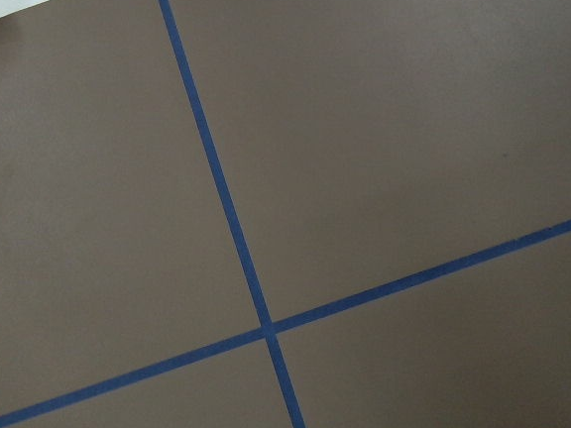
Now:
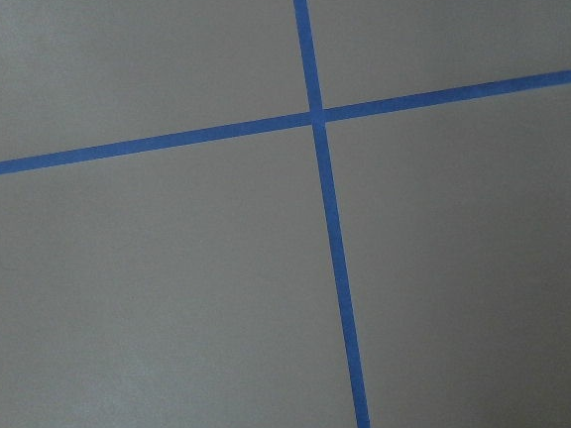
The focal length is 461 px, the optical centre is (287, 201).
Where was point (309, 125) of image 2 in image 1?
[262, 338]
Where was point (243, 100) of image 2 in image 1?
[202, 327]
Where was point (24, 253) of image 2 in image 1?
out of view
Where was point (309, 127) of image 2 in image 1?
[263, 340]
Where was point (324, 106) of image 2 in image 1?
[273, 320]
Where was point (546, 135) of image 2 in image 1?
[464, 313]
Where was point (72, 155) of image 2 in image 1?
[56, 402]
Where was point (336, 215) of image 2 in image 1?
[300, 418]
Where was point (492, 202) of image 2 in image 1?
[434, 381]
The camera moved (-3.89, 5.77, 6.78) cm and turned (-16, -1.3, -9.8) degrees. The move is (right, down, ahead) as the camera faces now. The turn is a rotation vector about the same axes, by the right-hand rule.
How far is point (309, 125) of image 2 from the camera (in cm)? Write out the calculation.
In image 1: (262, 338)
Lens distortion: small
Without the rotation = (262, 338) rotated by (16, 1.3, 9.8) degrees = (262, 201)
Parallax in y = 201 - 125 = 76 px
Pixels from centre = 201 - 201 = 0 px
Depth = (focal length × move down - pixels from centre × move ahead) / parallax = (461 × 5.77 - 0 × 6.78) / 76 = (2659.97 - 0) / 76 = 2659.97 / 76 = 35.0 cm
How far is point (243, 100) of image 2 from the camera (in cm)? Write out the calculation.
In image 1: (202, 327)
Lens distortion: small
Without the rotation = (202, 327) rotated by (16, 1.3, 9.8) degrees = (207, 181)
Parallax in y = 181 - 100 = 81 px
Pixels from centre = 181 - 201 = -20 px
Depth = (focal length × move down - pixels from centre × move ahead) / parallax = (461 × 5.77 - (-20) × 6.78) / 81 = (2659.97 - (-135.6)) / 81 = 2795.57 / 81 = 34.5 cm
